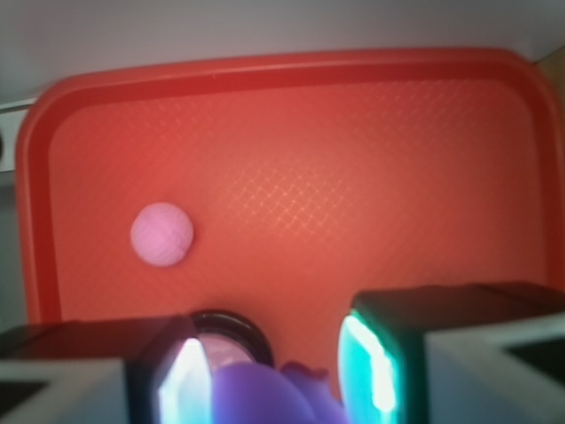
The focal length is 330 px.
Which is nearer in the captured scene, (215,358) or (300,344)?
(215,358)

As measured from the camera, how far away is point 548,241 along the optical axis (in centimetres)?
24.2

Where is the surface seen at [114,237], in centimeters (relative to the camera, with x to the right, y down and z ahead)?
(-12.1, 1.8, 22.9)

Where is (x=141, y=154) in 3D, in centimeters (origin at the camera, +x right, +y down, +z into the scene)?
(-10.1, -4.1, 23.2)

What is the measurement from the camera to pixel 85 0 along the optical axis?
15.7cm

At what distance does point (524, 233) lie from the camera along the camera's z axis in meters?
0.242

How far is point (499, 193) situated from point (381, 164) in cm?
9.4

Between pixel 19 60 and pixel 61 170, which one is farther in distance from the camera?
pixel 61 170

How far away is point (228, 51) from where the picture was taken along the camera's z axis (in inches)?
8.65

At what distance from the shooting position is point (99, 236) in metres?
0.228

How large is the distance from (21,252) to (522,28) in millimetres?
392

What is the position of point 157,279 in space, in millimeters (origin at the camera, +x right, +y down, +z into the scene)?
(-89, 48, 229)

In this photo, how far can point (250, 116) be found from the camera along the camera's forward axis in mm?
236

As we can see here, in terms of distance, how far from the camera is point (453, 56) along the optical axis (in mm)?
231

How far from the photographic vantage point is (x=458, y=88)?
0.244m

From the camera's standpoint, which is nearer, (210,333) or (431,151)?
(210,333)

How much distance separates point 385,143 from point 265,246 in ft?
0.378

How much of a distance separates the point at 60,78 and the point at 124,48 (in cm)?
6.2

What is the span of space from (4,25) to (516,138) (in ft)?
1.140

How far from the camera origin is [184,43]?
20.6cm

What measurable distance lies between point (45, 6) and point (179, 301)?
19.3cm
